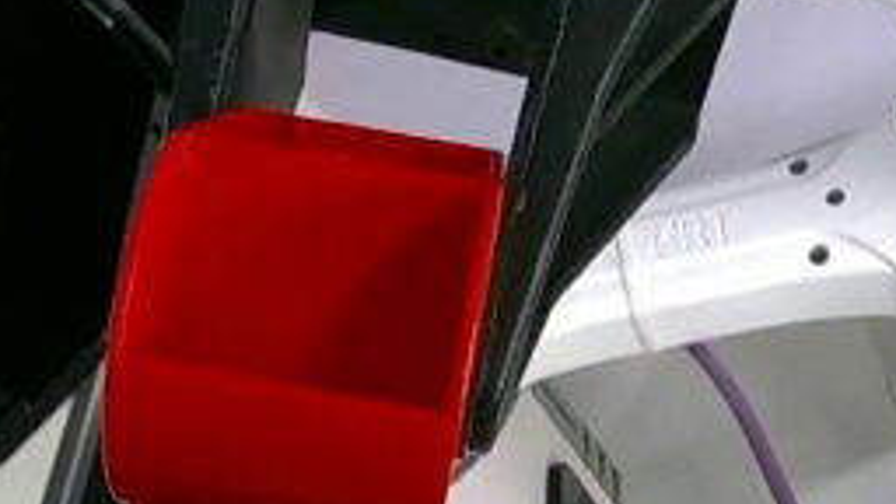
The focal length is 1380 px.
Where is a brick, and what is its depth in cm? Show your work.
Pixel: (295, 404)
Edges: (102, 383), (461, 446)
Span in the image = √((461 - 102)² + (446 - 383)²) = 364 px
Physical span ≈ 3.2 cm
Distance from the camera = focal length × physical span / span in the image = 1380 × 3.2 / 364 = 12.1 cm
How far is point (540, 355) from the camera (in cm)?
52.4
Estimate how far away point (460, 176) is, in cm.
12.3
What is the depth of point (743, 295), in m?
0.487
